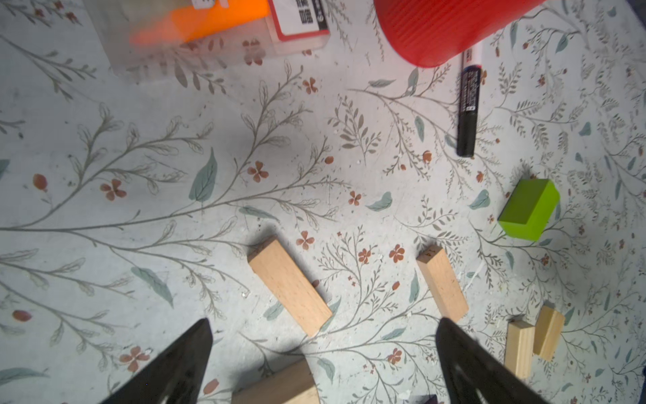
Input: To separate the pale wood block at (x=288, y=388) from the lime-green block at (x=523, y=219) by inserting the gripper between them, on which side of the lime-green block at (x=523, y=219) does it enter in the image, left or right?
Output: Left.
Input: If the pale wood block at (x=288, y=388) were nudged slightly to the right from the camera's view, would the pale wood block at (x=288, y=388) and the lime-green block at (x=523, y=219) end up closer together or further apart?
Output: Closer together.
